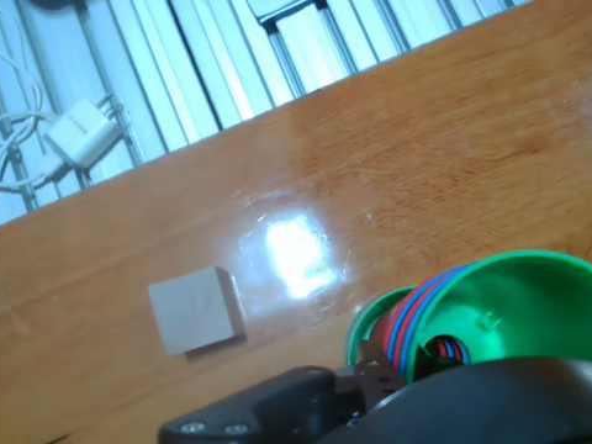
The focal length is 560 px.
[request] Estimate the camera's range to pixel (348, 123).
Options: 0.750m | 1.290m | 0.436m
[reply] 0.436m
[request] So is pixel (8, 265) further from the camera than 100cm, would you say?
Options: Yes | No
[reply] No
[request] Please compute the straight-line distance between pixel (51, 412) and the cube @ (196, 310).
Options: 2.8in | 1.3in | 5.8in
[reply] 5.8in
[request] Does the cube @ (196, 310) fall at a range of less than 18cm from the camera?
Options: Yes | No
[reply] No
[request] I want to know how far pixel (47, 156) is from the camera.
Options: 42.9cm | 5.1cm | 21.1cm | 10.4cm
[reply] 42.9cm
